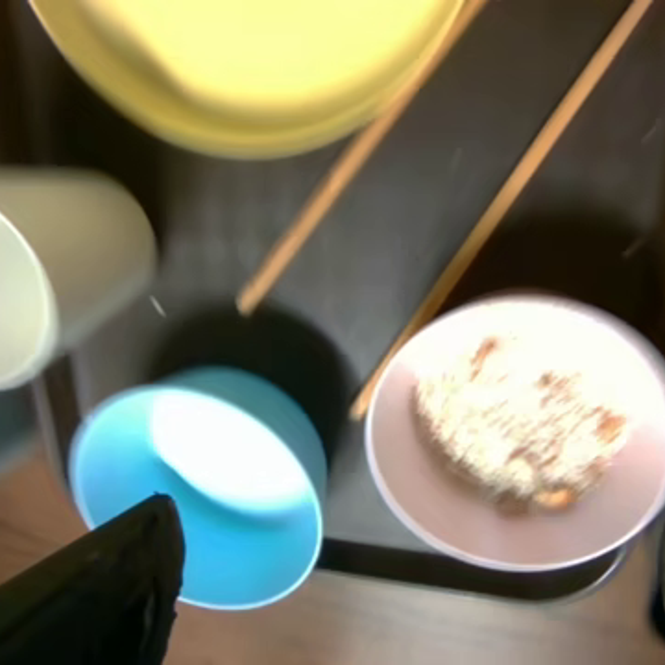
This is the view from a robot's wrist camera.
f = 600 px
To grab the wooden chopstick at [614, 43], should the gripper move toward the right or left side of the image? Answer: right
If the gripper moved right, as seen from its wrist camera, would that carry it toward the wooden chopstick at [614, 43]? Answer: yes
